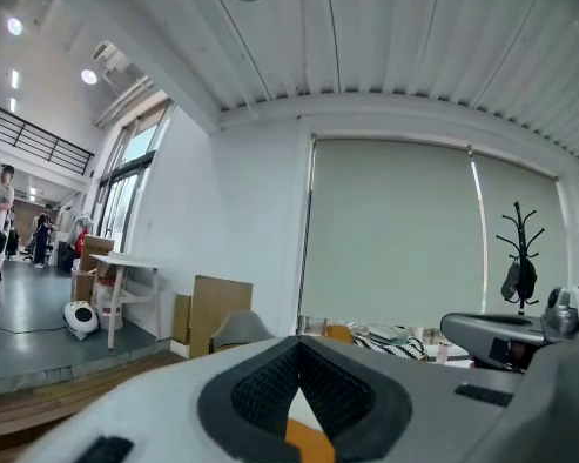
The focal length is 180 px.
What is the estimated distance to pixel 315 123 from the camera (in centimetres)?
171.1

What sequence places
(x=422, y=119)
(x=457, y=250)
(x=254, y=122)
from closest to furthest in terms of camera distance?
(x=457, y=250) < (x=422, y=119) < (x=254, y=122)

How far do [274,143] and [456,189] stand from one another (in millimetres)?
1884

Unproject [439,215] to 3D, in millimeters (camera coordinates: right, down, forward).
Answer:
(1371, -176, 1333)

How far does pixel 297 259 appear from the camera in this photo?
1425 millimetres

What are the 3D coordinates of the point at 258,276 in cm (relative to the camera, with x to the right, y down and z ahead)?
(-26.3, 38.4, 146.9)

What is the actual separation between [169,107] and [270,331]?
5.49m

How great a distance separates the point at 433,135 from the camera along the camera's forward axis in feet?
4.55

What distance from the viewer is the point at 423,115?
1354 mm

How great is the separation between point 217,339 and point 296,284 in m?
0.74

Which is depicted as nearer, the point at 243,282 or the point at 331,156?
the point at 243,282

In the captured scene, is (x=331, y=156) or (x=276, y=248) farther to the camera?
(x=331, y=156)

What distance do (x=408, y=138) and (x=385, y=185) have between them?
2.025ft

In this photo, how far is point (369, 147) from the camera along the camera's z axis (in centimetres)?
167.7

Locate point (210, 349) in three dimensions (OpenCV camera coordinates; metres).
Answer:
(-0.544, 0.788, 0.995)

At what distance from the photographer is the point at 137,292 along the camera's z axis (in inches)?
62.57

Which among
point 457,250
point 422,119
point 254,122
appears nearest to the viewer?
point 457,250

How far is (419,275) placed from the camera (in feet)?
4.19

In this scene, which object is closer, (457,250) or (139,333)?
(457,250)

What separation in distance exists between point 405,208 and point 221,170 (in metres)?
1.93

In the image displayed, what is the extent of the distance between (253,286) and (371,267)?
1.04m

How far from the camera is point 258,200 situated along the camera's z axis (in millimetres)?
1652

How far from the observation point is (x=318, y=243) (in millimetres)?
1595
